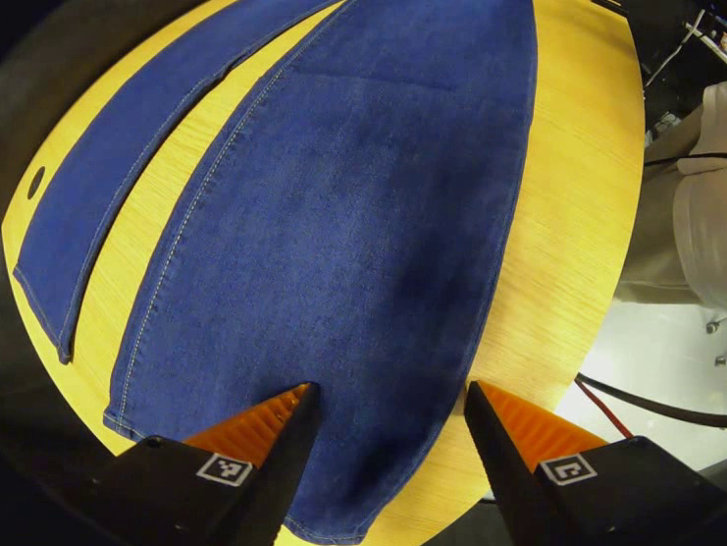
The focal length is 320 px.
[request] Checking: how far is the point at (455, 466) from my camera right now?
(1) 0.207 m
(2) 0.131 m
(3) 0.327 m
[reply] (2)
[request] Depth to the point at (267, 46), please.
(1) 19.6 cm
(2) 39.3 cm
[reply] (1)
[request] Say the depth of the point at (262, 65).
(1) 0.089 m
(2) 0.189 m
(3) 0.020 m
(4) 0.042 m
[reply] (2)
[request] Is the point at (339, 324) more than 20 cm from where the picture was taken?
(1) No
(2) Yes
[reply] (1)
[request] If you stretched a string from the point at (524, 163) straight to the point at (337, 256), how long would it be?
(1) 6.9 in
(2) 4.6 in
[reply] (2)
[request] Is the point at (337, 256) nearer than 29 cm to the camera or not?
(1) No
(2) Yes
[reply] (2)
